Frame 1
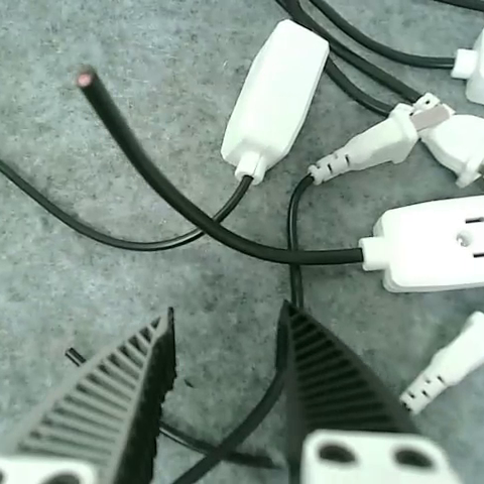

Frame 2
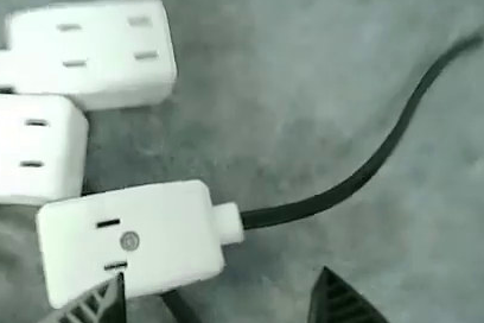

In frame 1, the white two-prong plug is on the right.
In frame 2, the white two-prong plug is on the left.
